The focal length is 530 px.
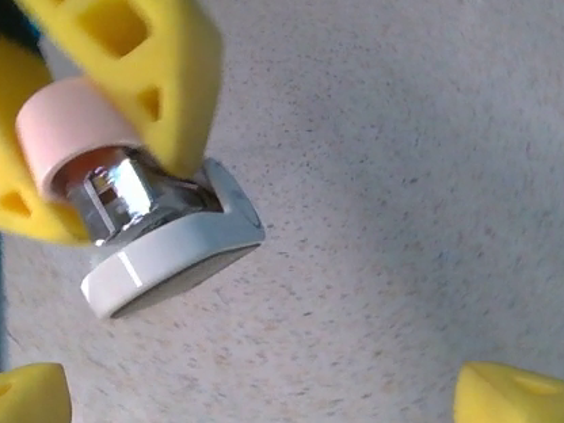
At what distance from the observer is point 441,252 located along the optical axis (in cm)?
33.9

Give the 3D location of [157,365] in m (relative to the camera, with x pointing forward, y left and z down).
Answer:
(0.318, 0.075, 0.092)

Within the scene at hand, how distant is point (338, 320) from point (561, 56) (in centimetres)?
29.7

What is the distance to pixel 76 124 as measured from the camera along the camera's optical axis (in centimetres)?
9.1

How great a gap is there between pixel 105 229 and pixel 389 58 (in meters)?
0.419

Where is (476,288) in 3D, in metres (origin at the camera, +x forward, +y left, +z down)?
(0.322, -0.115, 0.045)

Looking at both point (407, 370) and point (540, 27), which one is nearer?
point (407, 370)

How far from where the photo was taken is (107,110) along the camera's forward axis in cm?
9.4

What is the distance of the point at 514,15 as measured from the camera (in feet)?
1.580

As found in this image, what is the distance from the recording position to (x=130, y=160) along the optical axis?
0.097m

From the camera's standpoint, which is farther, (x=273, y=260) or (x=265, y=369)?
(x=273, y=260)

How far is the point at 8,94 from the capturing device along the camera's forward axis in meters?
0.104

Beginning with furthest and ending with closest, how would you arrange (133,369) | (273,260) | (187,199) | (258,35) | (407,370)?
1. (258,35)
2. (273,260)
3. (133,369)
4. (407,370)
5. (187,199)

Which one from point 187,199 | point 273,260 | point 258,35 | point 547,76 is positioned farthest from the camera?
point 258,35

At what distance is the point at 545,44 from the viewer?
451 mm

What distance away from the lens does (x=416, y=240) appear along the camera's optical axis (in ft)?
1.141

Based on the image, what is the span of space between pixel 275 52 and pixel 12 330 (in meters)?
0.329

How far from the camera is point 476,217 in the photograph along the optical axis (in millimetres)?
353

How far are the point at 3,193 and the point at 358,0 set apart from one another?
1.655 ft

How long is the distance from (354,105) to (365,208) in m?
0.109

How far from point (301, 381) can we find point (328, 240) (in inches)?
3.81

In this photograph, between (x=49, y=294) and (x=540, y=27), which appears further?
(x=540, y=27)

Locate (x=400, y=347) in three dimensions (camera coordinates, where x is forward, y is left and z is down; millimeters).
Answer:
(305, -66, 77)
